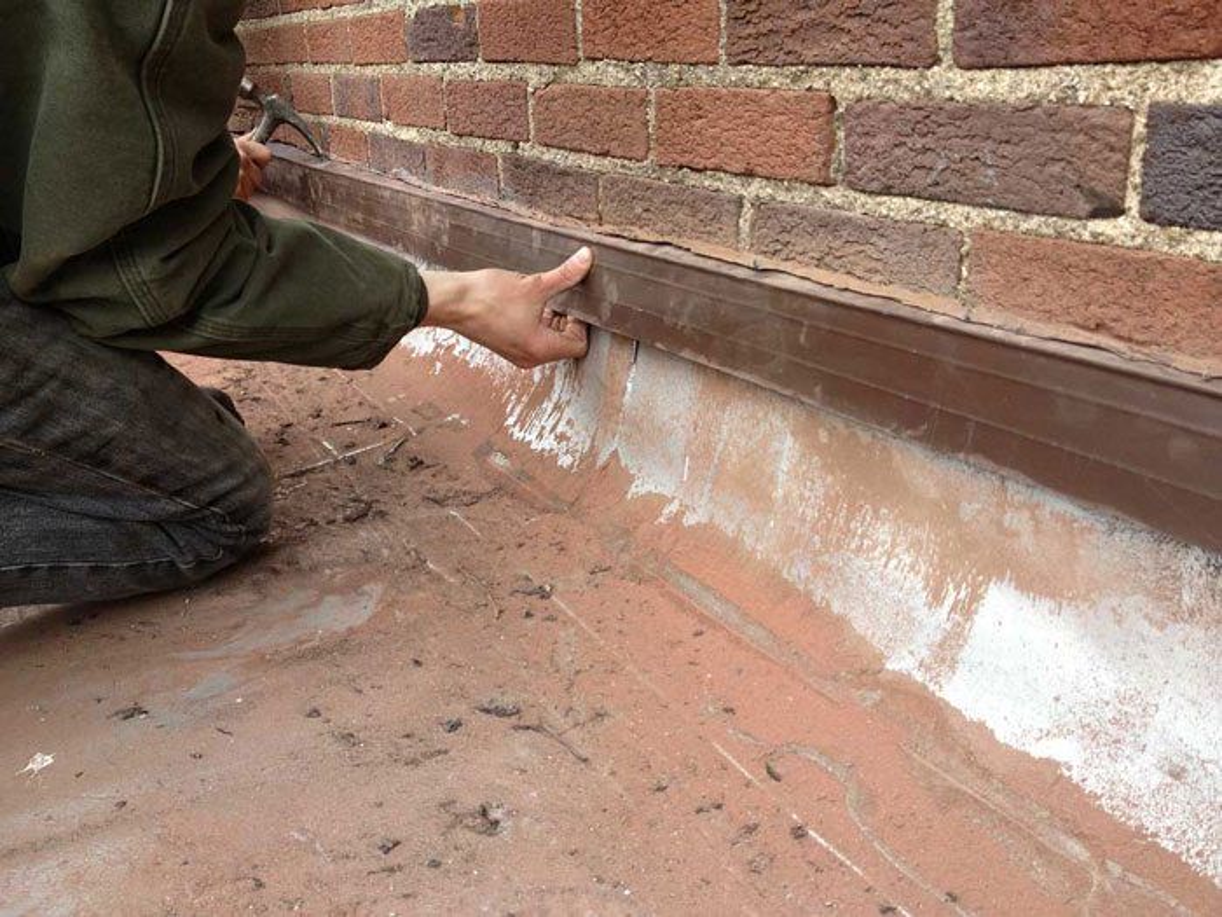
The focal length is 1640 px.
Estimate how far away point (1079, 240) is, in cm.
90.1
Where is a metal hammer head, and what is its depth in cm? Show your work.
Position in the image: (276, 114)
Edge pixels: (240, 86), (322, 154)
Span in the image = √((322 - 240)² + (154 - 86)²) = 107 px
Physical span ≈ 11.0 cm
Depth = focal length · physical span / span in the image = 1640 · 11.0 / 107 = 168.6 cm
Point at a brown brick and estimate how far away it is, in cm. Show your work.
Position in the image: (992, 154)
Edge pixels: (845, 147), (1128, 165)
Span in the image = √((1128 - 845)² + (165 - 147)²) = 284 px
Physical span ≈ 16.0 cm
Depth = focal length · physical span / span in the image = 1640 · 16.0 / 284 = 92.4 cm
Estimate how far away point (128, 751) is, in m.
1.00
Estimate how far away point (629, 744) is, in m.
0.98
